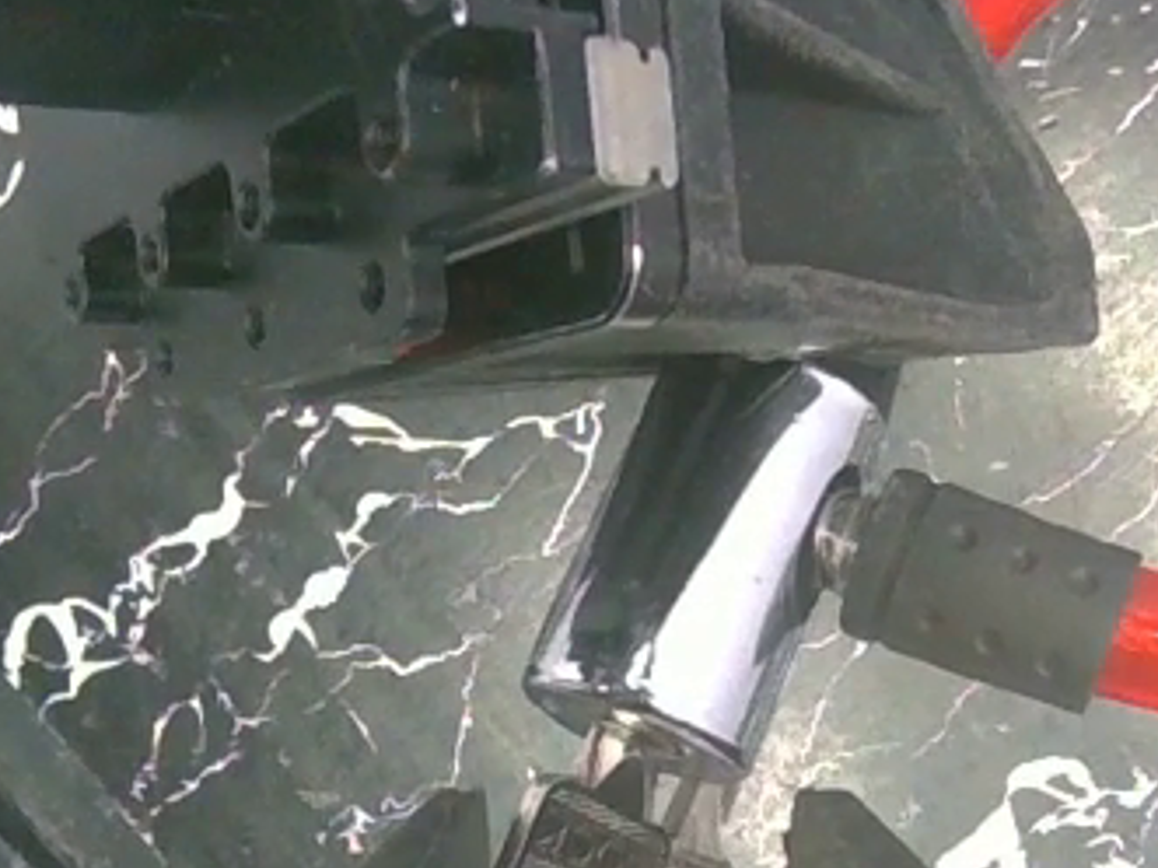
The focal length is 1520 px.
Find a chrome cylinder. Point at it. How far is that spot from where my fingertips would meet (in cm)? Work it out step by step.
Where the fingertips would meet: at (580, 804), depth ≈ 14.9 cm
Chrome cylinder: at (694, 589), depth ≈ 14.0 cm
Forward = object depth - fingertip depth = 14.0 - 14.9 = -0.9 cm
Right of the fingertips ≈ 1.1 cm
Down from the fingertips ≈ -2.1 cm
Distance = √(forward² + right² + down²) = √((-0.9)² + 1.1² + (-2.1)²) = 2.5 cm
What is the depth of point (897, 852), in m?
0.118
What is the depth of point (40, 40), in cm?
10.8
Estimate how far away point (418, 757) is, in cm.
40.7
